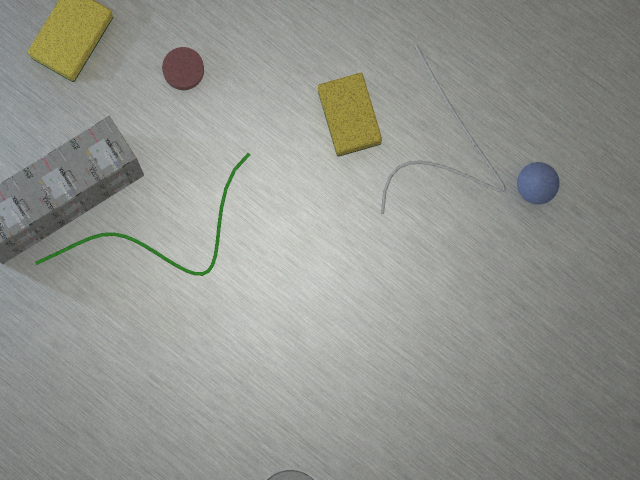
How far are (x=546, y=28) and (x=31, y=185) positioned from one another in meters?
0.733

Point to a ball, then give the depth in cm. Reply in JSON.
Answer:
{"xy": [538, 183], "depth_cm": 286.0}

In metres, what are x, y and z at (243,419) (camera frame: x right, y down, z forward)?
(-0.101, 0.238, 2.872)

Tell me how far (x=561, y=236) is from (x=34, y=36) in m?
0.762

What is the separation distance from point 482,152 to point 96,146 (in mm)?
525

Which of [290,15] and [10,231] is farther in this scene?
[290,15]

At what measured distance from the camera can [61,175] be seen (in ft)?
9.095

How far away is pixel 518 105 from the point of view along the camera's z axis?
2.931m

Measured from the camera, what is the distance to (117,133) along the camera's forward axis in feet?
9.121

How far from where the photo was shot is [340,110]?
9.491 feet

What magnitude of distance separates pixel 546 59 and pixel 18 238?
29.60 inches

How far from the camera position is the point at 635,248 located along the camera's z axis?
9.537 feet

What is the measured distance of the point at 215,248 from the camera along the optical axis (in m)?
2.898

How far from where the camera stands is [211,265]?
113.94 inches

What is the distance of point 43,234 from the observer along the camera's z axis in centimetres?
287.4

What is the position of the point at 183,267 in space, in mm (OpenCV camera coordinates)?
(-182, 37, 2895)
